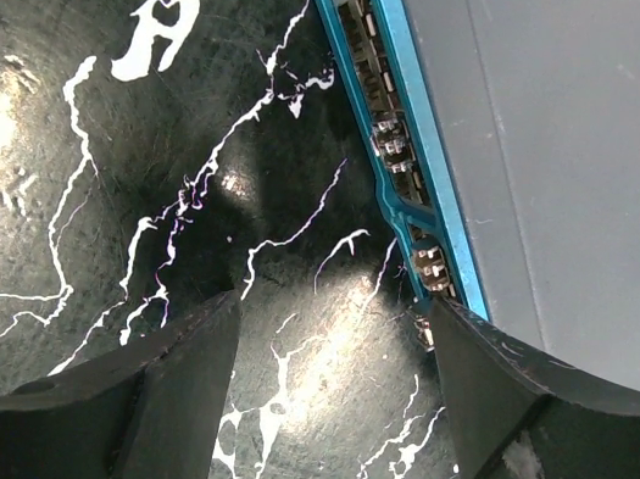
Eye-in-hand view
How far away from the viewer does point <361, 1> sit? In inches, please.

4.5

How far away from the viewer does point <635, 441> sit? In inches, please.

1.9

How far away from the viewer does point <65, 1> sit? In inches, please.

4.6

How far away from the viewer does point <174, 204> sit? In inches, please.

5.5

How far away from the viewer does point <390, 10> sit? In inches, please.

4.0

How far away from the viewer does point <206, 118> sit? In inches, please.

5.3

